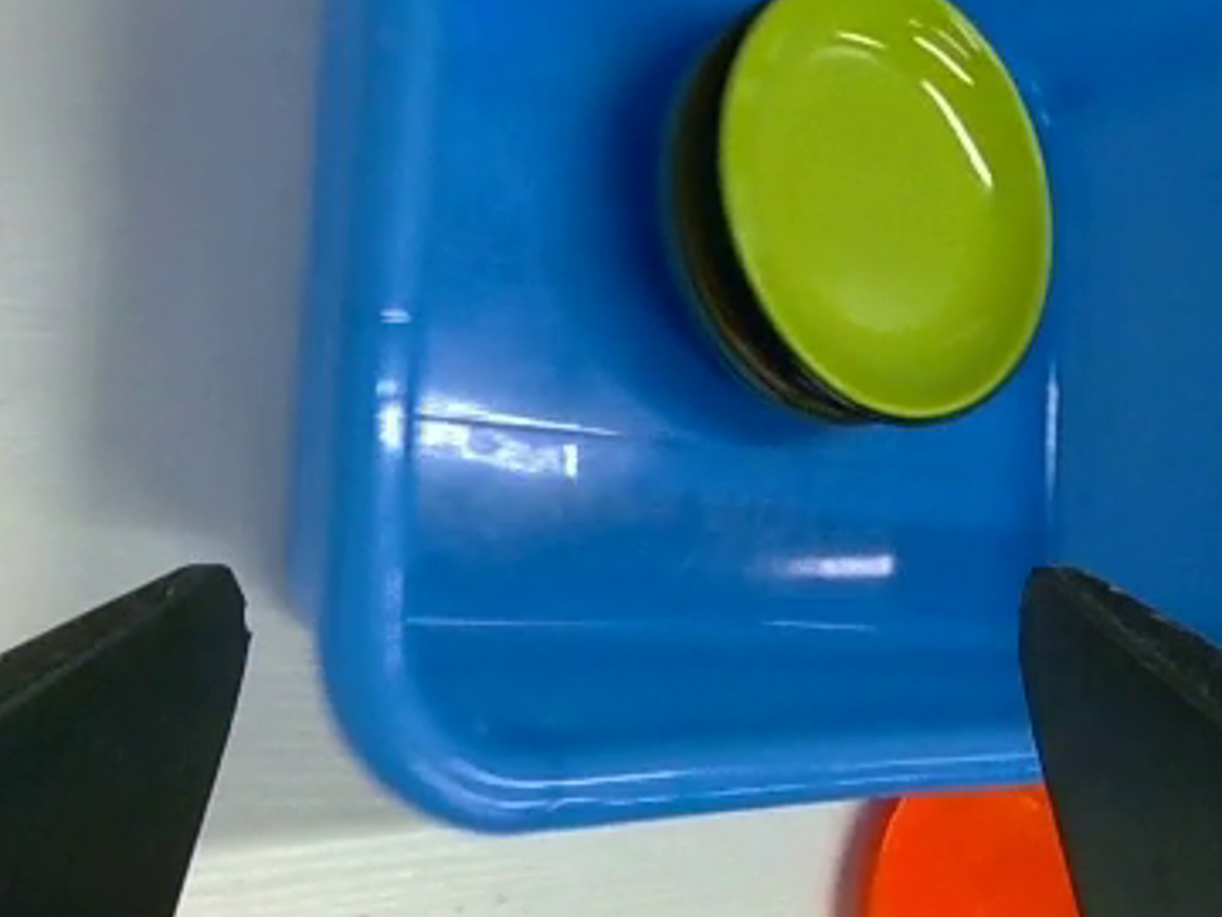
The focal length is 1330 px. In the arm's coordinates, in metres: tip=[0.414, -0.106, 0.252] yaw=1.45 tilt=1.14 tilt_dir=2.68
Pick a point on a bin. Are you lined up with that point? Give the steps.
Bin: at (490, 602)
Going straight down, the gripper lands at: (137, 622)
Error right in the image ≈ 0.101 m
Error up in the image ≈ 0.006 m
Image right, in the arm's axes = (cos(yaw), sin(yaw)) = (cos(1.45), sin(1.45)) = (0.121, 0.993)
Image up, in the arm's axes = (-sin(yaw), cos(yaw)) = (-0.993, 0.121)
Move = error right · image right + error up · image up = 0.101 · (0.121, 0.993) + 0.006 · (-0.993, 0.121) = (0.006, 0.101) m
New position = tip + move = (0.414, -0.106) + (0.006, 0.101) = (0.420, -0.005) m
Distance to move = √(0.006² + 0.101²) = 0.101 m
Lined up (within 0.02 m)? 0.101 ≥ 0.02, so no
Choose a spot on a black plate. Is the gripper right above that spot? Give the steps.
Black plate: at (700, 229)
Going straight down, the gripper lands at: (137, 622)
Error right in the image ≈ 0.152 m
Error up in the image ≈ 0.122 m
Image right, in the arm's axes = (cos(yaw), sin(yaw)) = (cos(1.45), sin(1.45)) = (0.121, 0.993)
Image up, in the arm's axes = (-sin(yaw), cos(yaw)) = (-0.993, 0.121)
Move = error right · image right + error up · image up = 0.152 · (0.121, 0.993) + 0.122 · (-0.993, 0.121) = (-0.103, 0.166) m
New position = tip + move = (0.414, -0.106) + (-0.103, 0.166) = (0.311, 0.060) m
Distance to move = √((-0.103)² + 0.166²) = 0.195 m
Lined up (within 0.02 m)? 0.195 ≥ 0.02, so no
